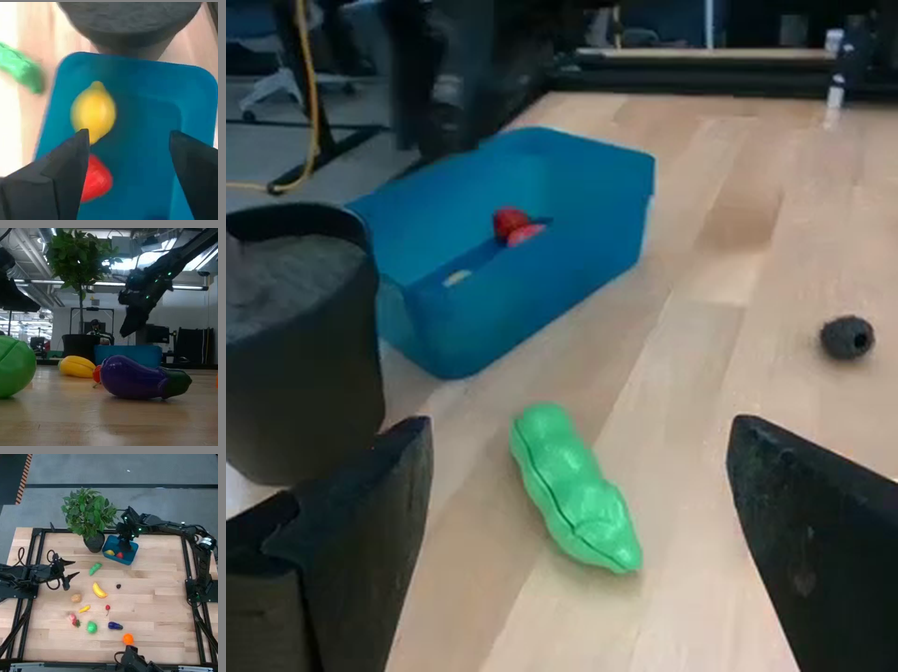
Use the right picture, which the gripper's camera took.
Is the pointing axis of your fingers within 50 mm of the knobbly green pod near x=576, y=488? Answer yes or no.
no
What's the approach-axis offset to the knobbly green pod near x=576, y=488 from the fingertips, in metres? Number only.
0.10
